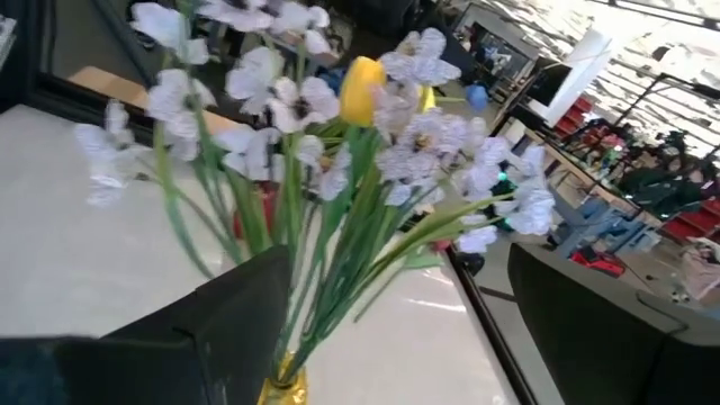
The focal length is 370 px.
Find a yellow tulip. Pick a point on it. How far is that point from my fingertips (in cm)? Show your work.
Where the fingertips would meet: at (394, 262), depth ≈ 10.9 cm
Yellow tulip: at (363, 78), depth ≈ 22.0 cm
Forward = object depth − fingertip depth = 22.0 − 10.9 = 11.1 cm
Right of the fingertips ≈ -0.8 cm
Down from the fingertips ≈ -9.2 cm
Straight-line distance = √(forward² + right² + down²) = √(11.1² + (-0.8)² + (-9.2)²) = 14.4 cm
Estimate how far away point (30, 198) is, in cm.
38.4
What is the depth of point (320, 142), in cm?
19.5
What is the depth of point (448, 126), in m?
0.178
